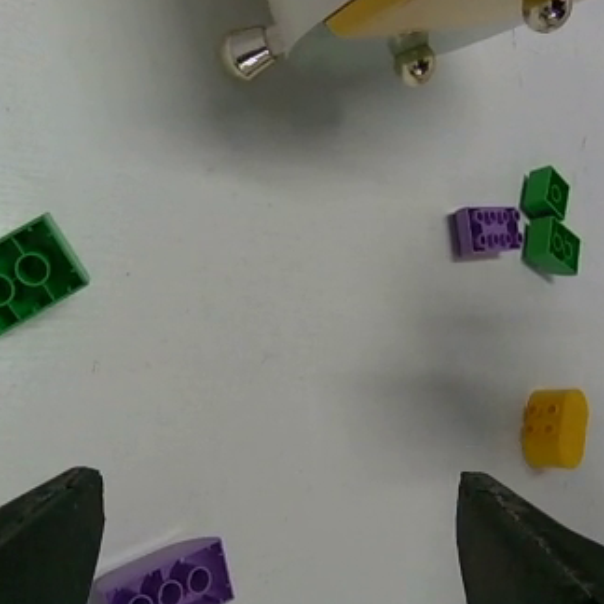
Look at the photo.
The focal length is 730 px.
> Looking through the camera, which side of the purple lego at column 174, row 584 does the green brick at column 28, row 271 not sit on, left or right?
right
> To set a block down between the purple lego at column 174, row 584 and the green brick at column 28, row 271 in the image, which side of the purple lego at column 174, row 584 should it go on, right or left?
left
